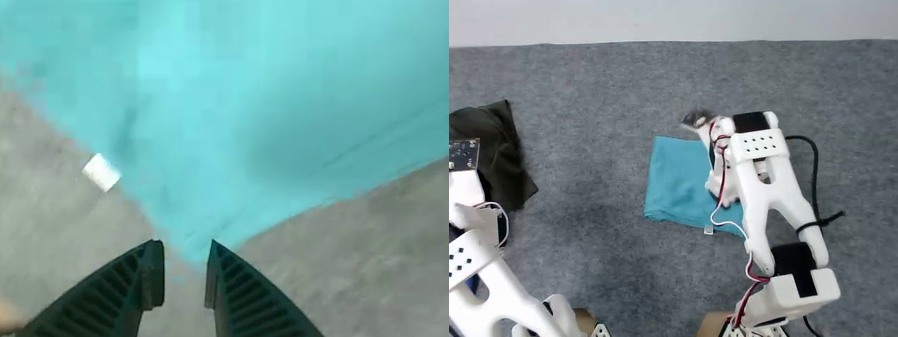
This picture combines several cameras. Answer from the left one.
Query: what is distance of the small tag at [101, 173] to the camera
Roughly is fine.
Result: 7 in.
